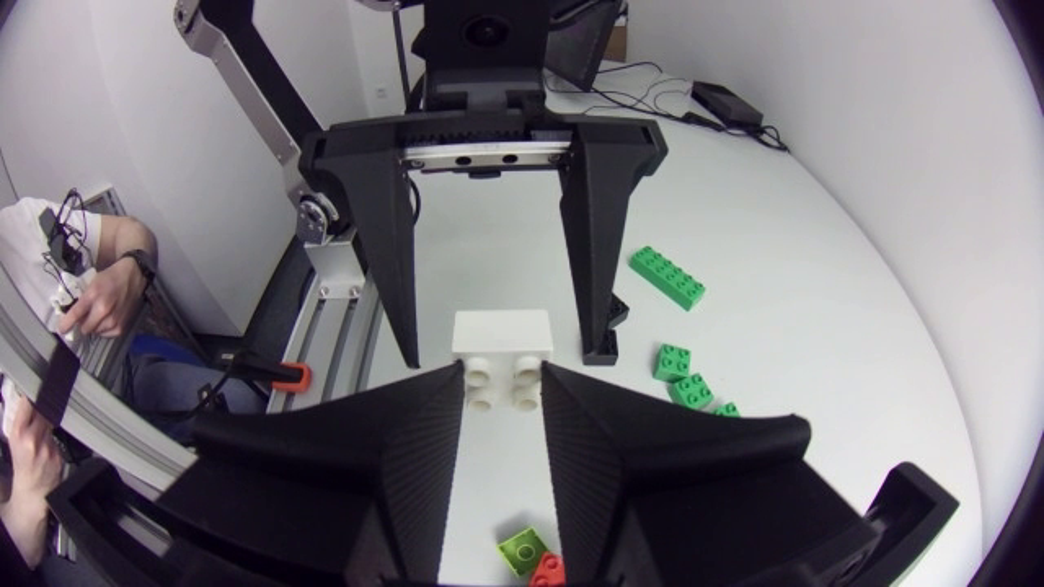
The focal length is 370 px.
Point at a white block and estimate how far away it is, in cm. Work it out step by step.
Position in the image: (501, 336)
Edge pixels: (460, 360), (548, 360)
Size in the image = 548 − 460 = 88 px
Real size ≈ 2.7 cm
Distance from the camera = focal length × real size / size in the image = 370 × 2.7 / 88 = 11.4 cm
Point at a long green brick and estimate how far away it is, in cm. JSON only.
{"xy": [650, 263], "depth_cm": 41.7}
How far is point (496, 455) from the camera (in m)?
0.290
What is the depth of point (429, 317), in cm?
40.0
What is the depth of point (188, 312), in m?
1.078
